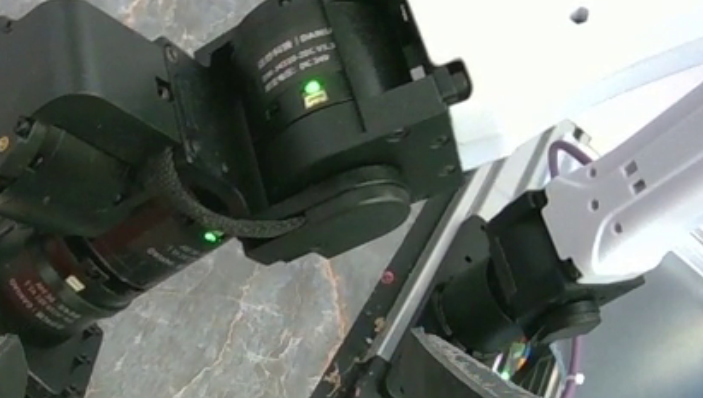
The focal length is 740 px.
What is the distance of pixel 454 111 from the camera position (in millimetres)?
228

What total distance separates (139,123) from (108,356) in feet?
0.87

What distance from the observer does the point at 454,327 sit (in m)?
0.55

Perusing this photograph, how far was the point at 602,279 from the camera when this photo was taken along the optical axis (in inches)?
17.74

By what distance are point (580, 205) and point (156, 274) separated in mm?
275

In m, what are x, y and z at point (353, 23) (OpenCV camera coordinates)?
(-0.001, -0.054, 0.235)

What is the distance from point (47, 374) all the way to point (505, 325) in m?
0.34

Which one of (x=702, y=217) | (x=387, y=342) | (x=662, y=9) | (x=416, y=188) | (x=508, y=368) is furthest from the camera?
(x=508, y=368)

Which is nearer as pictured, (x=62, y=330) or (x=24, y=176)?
(x=24, y=176)

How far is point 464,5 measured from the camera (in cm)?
23.2

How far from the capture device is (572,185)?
0.46 m

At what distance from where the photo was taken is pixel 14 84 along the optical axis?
19.3 cm

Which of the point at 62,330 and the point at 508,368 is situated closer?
the point at 62,330

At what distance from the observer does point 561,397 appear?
1.956 feet

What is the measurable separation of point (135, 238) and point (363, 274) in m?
0.33

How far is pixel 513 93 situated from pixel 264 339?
0.31 metres

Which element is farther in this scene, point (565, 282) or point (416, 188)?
point (565, 282)

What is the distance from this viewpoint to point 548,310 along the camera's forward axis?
48.5 cm

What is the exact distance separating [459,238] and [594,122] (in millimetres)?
256

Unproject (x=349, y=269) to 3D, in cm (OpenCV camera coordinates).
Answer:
(-0.3, 5.3, 55.8)

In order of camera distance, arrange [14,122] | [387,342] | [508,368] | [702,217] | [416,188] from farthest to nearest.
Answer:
[508,368] > [387,342] > [702,217] > [416,188] > [14,122]

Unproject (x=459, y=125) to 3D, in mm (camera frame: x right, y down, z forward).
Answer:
(31, -22, 233)

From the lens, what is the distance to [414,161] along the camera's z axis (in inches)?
9.38
